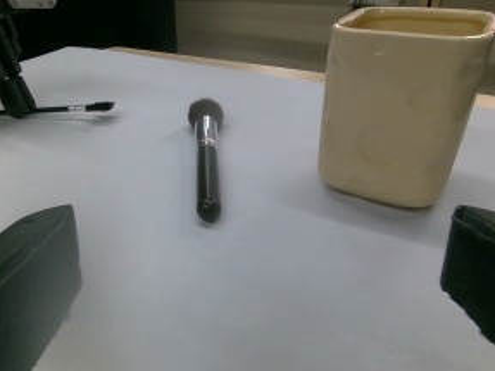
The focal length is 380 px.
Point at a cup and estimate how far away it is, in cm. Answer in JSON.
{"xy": [409, 52], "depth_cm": 19.1}
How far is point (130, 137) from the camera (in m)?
0.356
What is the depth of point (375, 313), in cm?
18.1
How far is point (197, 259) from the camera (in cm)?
21.8
